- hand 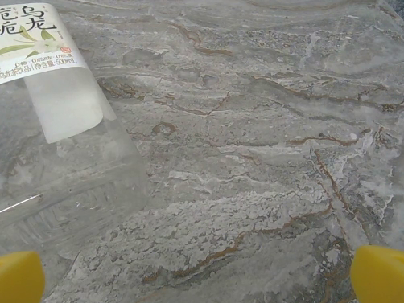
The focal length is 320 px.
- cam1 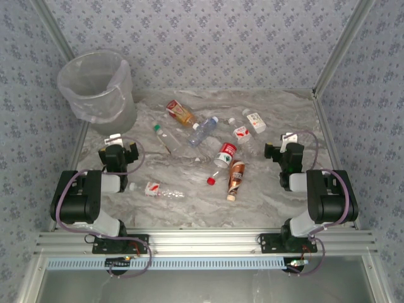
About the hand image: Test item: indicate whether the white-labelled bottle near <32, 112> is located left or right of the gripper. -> Left, judging by the image.
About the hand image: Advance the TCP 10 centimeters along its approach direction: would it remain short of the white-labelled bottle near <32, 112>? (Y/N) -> N
